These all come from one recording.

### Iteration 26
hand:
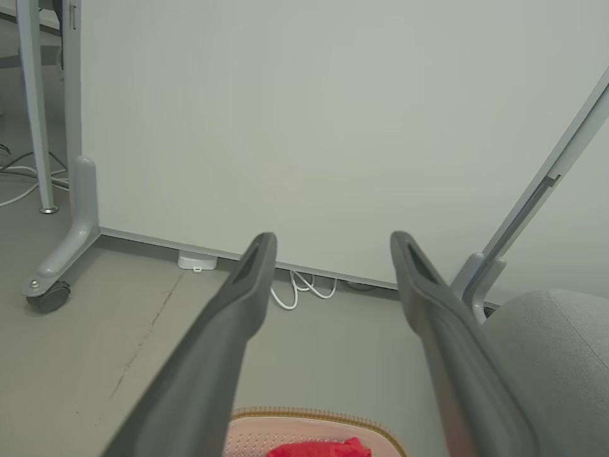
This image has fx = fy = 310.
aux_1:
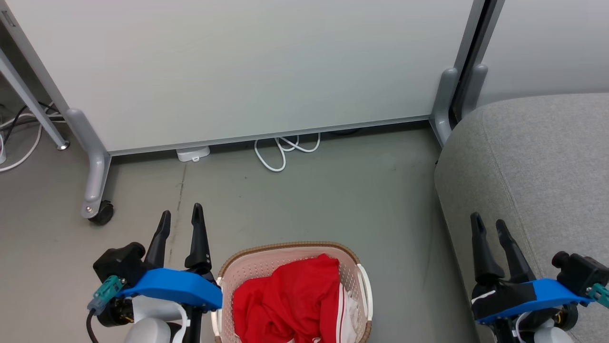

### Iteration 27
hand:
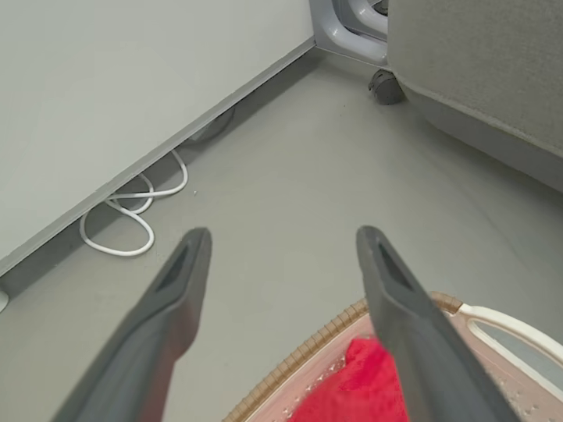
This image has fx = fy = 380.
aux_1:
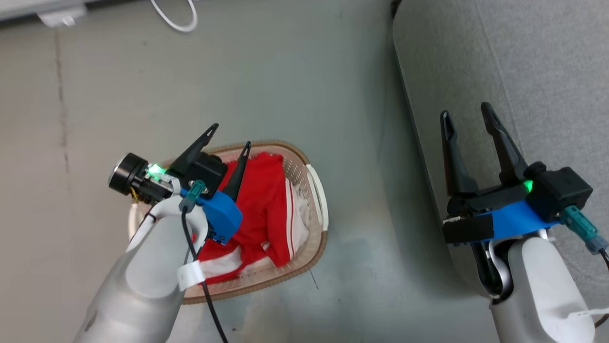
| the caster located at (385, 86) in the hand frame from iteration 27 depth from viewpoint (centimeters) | 63.0 |
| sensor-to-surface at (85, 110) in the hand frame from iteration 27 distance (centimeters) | 48.8 |
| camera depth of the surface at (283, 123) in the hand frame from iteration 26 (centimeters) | 61.9 |
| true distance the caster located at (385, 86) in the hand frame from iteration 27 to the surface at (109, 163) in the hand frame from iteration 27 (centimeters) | 44.6 |
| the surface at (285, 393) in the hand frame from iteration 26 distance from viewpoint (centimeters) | 62.1 |
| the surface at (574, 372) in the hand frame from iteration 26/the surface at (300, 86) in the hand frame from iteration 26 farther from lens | surface at (300, 86) in the hand frame from iteration 26 |
